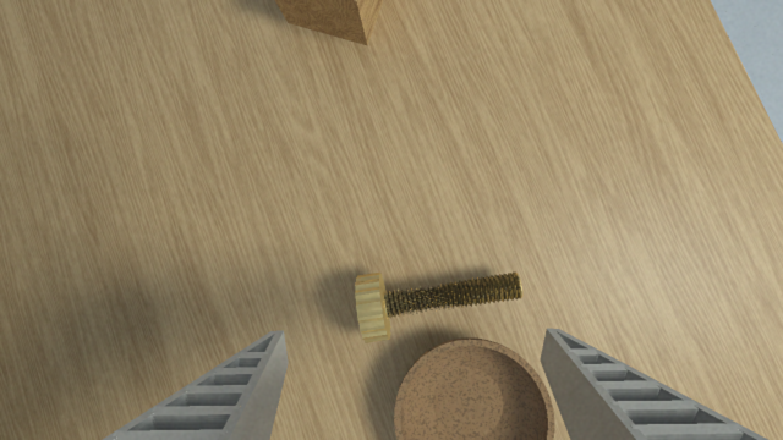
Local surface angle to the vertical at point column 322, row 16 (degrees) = 0°
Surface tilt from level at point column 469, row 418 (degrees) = 0°
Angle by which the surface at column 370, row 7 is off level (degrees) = 90°
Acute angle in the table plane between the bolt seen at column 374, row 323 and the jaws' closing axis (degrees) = 9°
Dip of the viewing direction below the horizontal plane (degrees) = 84°
